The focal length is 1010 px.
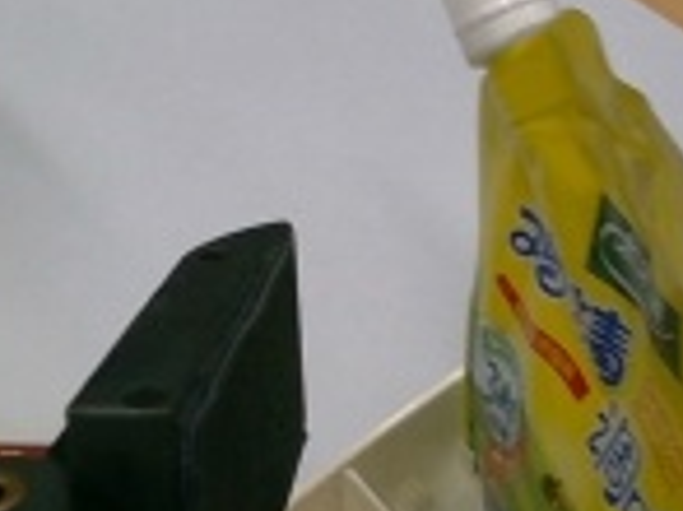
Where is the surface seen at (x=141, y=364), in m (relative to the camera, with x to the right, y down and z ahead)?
(-0.014, 0.008, 0.076)

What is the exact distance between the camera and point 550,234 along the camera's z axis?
0.670 ft

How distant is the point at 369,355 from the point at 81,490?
30.9 cm

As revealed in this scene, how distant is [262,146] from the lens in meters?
0.450

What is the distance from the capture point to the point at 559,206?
19.6 centimetres

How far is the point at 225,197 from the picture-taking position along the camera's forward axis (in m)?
0.430

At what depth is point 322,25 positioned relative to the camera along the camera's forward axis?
0.505 m

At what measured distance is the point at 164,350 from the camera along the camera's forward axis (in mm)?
78

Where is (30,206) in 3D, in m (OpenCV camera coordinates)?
(-0.123, -0.020, 0.425)

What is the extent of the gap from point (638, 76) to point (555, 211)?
317 mm

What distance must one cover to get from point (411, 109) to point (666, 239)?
1.008 ft

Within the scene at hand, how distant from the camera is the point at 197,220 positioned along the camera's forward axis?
421 mm

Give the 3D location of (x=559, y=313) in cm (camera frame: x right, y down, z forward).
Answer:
(4.6, 1.2, 20.9)

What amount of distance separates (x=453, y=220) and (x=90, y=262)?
145mm

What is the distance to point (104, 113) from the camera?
0.460 meters

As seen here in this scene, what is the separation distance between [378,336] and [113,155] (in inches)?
5.73

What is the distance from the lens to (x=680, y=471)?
0.179 metres
